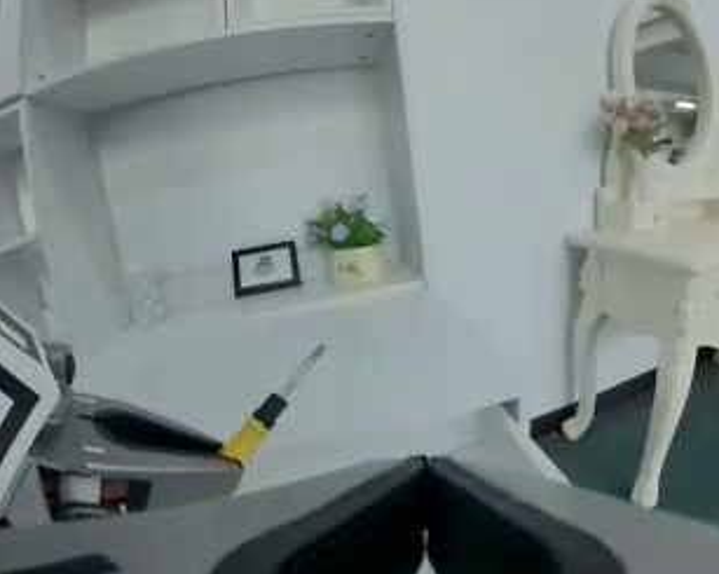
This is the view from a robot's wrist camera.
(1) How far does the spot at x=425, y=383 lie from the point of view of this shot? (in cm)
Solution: 38cm
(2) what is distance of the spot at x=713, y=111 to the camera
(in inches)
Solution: 32in
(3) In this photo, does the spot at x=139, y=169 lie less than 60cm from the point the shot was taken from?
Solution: no
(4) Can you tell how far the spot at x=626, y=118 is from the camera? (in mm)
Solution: 694mm
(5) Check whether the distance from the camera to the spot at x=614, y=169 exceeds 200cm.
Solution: no
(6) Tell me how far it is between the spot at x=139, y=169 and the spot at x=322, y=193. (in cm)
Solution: 44cm
